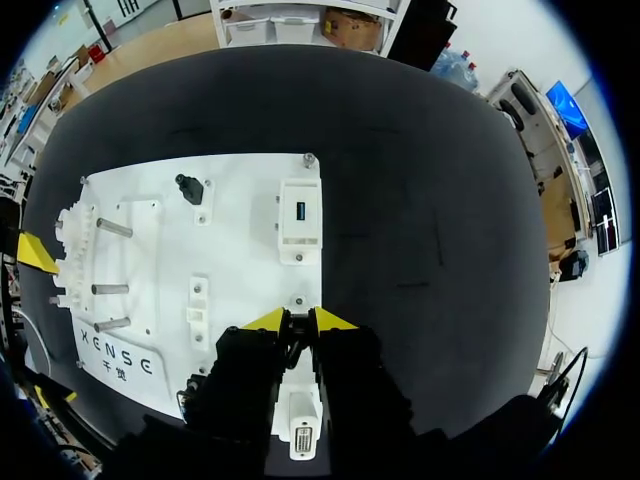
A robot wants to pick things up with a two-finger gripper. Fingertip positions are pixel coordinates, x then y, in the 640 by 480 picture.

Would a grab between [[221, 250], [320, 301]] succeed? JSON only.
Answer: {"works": false, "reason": "misses"}

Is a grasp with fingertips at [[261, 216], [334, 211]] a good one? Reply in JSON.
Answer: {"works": true}

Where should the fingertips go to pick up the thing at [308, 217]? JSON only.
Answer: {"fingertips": [[264, 219], [333, 220]]}

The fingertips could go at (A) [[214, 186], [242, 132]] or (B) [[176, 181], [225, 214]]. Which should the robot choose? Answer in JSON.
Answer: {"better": "B", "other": "finger_hits_object"}

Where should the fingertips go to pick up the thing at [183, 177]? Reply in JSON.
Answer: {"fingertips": [[181, 196], [216, 194]]}

